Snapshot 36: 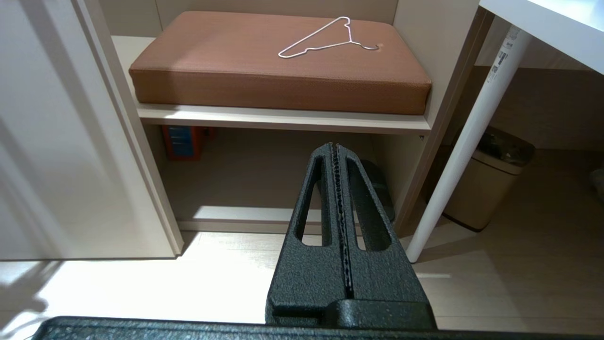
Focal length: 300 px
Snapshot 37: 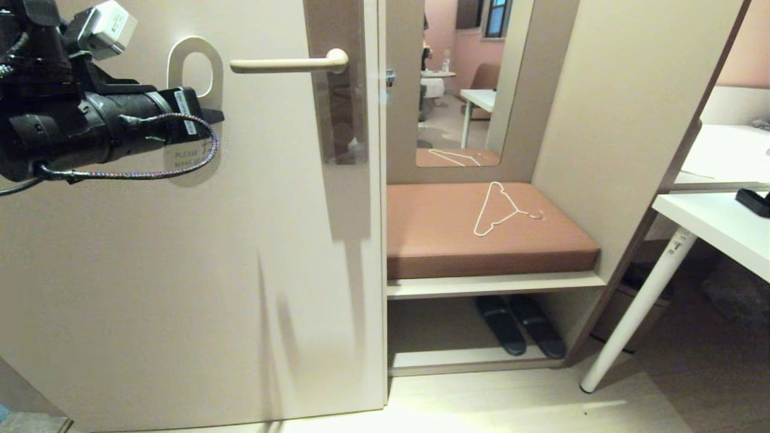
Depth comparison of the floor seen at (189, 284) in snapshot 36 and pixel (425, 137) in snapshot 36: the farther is the floor seen at (189, 284) in snapshot 36.
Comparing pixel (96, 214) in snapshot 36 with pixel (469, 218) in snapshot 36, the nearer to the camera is pixel (96, 214) in snapshot 36.
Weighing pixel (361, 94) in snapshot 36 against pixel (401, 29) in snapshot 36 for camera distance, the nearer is pixel (361, 94) in snapshot 36.
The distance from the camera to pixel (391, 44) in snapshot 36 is 83.3 cm.
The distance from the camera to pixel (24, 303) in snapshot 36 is 78.5 cm.
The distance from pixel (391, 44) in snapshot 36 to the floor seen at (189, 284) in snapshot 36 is 87.0 cm.
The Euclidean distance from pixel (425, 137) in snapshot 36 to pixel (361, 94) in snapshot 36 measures 18.6 cm.
